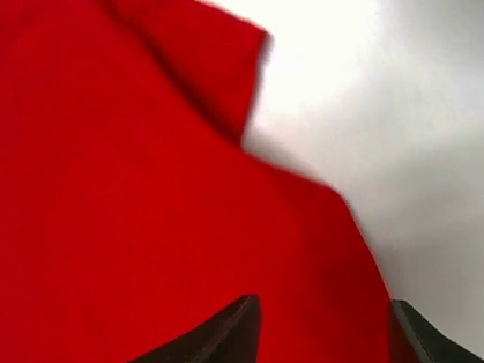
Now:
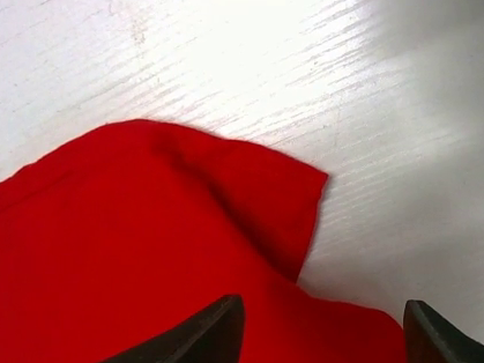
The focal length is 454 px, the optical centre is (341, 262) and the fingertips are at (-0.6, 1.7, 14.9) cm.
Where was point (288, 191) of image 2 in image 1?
[226, 51]
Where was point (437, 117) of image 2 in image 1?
out of view
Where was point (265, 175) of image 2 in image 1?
[201, 31]
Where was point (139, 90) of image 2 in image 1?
out of view
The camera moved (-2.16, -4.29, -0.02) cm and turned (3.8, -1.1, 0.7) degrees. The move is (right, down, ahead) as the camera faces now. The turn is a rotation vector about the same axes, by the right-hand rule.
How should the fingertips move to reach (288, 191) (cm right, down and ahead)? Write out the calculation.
Match in image 1: (226, 51)
Lens distortion: small
With the camera's turn undone = (226, 51) rotated by (-3.8, 1.1, -0.7) degrees = (236, 89)
Parallax in y = 89 - 191 = -102 px
Pixels from centre = 89 - 262 = -173 px
Depth = (focal length × move down - pixels from centre × move ahead) / parallax = (454 × (-4.29) - (-173) × (-0.02)) / (-102) = (-1947.66 - 3.46) / (-102) = -1951.12 / (-102) = 19.1 cm
Right of the camera = (x - centre x) × depth / focal length = (288 - 341) × 19.1 / 454 = -2.2 cm
Down from the camera = (y - centre y) × depth / focal length = (191 - 262) × 19.1 / 454 = -3.0 cm
From the fingertips = (right, down, depth) - fingertips = (-2.2, -3.0, 19.1) - (-0.6, 1.7, 14.9) = (-1.6, -4.7, 4.2) cm
Is that point where the fingertips would close? no
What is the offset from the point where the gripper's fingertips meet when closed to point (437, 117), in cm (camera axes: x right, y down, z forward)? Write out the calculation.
Match in image 1: out of view, so can't triangulate
Depth ≈ 17.6 cm
Right of the camera = (x - centre x) × depth / focal length = (437 - 341) × 17.6 / 454 = 3.7 cm
Down from the camera = (y - centre y) × depth / focal length = (117 - 262) × 17.6 / 454 = -5.6 cm
From the fingertips = (right, down, depth) - fingertips = (3.7, -5.6, 17.6) - (-0.6, 1.7, 14.9) = (4.3, -7.3, 2.7) cm
Is that point where the fingertips would close? no
